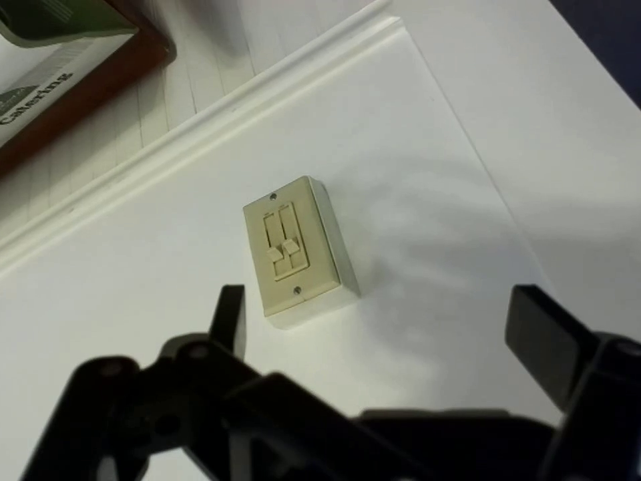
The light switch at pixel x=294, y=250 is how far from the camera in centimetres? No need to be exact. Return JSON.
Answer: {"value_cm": 41}
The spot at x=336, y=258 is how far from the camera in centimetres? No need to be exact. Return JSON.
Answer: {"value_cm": 41}
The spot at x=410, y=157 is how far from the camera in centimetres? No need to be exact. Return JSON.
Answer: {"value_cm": 44}
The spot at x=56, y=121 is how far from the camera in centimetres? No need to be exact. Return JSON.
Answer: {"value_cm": 67}
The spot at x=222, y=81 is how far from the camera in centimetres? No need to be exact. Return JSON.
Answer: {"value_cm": 58}
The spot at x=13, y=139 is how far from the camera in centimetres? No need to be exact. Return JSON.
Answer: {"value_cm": 68}
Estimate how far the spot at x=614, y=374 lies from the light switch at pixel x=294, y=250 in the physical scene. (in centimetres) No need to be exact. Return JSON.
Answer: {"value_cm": 32}
